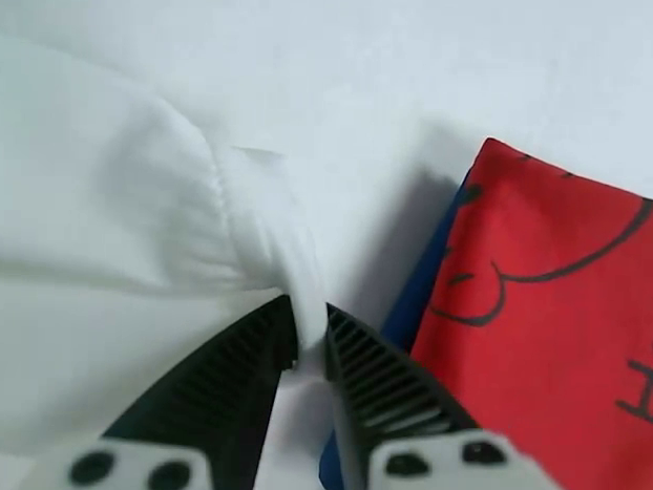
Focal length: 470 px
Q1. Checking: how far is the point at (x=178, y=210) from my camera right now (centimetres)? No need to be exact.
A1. 14 centimetres.

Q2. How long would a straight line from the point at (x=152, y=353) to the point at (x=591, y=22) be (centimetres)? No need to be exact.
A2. Straight line: 23 centimetres.

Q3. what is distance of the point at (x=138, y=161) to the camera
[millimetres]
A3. Depth: 146 millimetres.

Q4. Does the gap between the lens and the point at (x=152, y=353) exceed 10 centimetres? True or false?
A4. True.

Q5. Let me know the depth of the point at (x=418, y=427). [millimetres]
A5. Approximately 80 millimetres.

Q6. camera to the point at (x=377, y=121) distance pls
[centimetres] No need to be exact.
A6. Maybe 19 centimetres.

